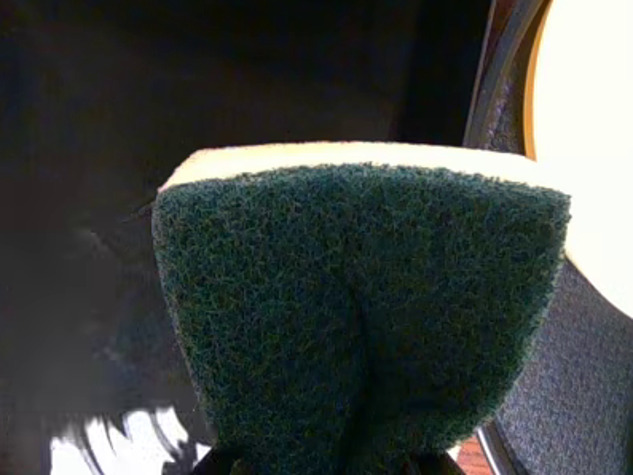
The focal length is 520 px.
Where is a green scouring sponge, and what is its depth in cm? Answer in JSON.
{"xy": [361, 255], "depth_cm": 7.3}
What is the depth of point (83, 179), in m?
0.179
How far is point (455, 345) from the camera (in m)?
0.077
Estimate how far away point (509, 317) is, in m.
0.075
